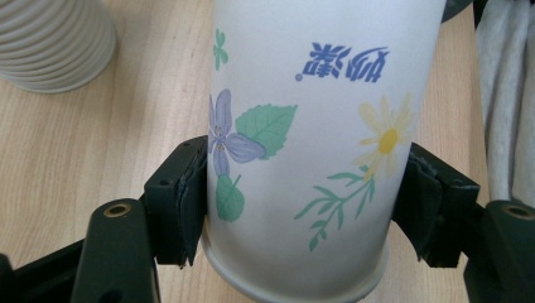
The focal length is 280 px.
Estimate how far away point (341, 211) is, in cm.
6.8
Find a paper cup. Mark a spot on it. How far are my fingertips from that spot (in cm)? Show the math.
Where the fingertips would meet: pixel (291, 156), depth ≈ 11.2 cm
Paper cup: pixel (322, 65), depth ≈ 5.6 cm
Ahead = object depth − fingertip depth = 5.6 − 11.2 = -5.6 cm
Right of the fingertips ≈ 0.1 cm
Down from the fingertips ≈ -2.0 cm
Straight-line distance = √(ahead² + right² + down²) = √((-5.6)² + 0.1² + (-2.0)²) = 5.9 cm
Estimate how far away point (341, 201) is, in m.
0.067
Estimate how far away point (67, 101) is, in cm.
16.5
